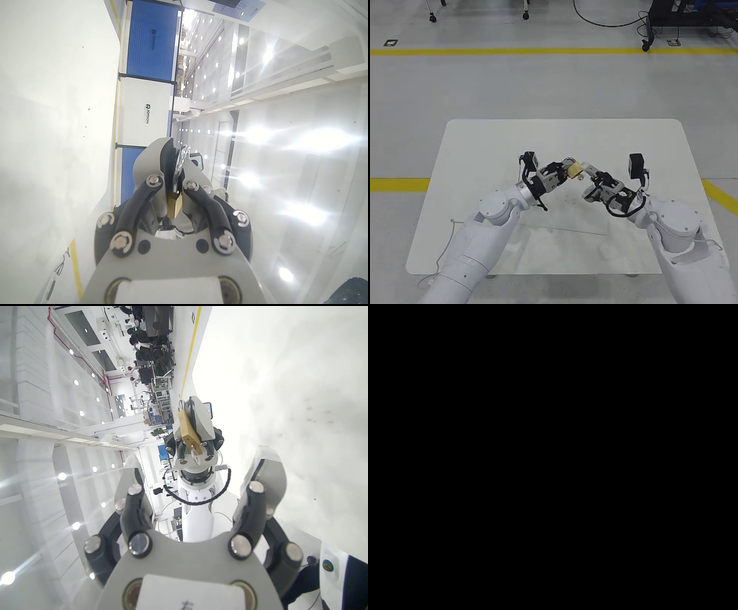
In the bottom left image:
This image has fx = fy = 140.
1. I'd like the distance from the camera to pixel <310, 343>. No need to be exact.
0.2 m.
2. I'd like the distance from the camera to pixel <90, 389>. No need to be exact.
4.8 m.
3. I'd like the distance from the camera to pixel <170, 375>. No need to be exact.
4.7 m.
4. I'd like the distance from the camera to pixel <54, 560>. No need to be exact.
2.3 m.
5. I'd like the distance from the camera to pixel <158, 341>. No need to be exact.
3.8 m.
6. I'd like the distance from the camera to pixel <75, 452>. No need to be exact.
3.6 m.
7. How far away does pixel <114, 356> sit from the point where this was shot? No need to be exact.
5.3 m.
